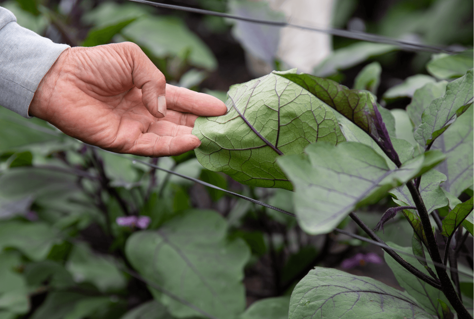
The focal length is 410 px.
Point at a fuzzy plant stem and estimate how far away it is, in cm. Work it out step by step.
Position in the image: (395, 254)
Endpoints: (349, 214), (440, 288)
Size in the image = √((440 − 349)² + (288 − 214)²) = 117 px
Physical size ≈ 11.4 cm
Distance from the camera = focal length × physical size ÷ size in the image = 410 × 11.4 ÷ 117 = 39.9 cm
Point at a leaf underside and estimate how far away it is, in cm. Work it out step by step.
Position in the image: (263, 130)
Endpoints: (196, 156), (329, 107)
Size in the image = √((329 − 196)² + (156 − 107)²) = 142 px
Physical size ≈ 14.4 cm
Distance from the camera = focal length × physical size ÷ size in the image = 410 × 14.4 ÷ 142 = 41.6 cm
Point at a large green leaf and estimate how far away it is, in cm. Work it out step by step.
Position in the image: (342, 181)
Endpoints: (294, 193), (443, 157)
Size in the image = √((443 − 294)² + (193 − 157)²) = 153 px
Physical size ≈ 11.8 cm
Distance from the camera = focal length × physical size ÷ size in the image = 410 × 11.8 ÷ 153 = 31.6 cm
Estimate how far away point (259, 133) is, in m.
0.415
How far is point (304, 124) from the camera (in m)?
0.406
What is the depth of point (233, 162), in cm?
43.1
